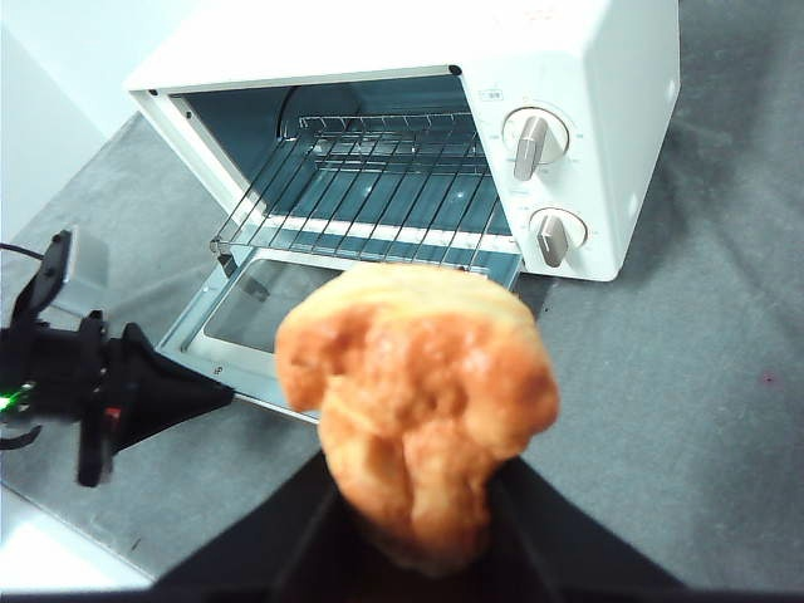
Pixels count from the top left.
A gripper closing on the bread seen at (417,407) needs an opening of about 3.8 cm.
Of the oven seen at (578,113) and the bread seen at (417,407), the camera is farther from the oven.
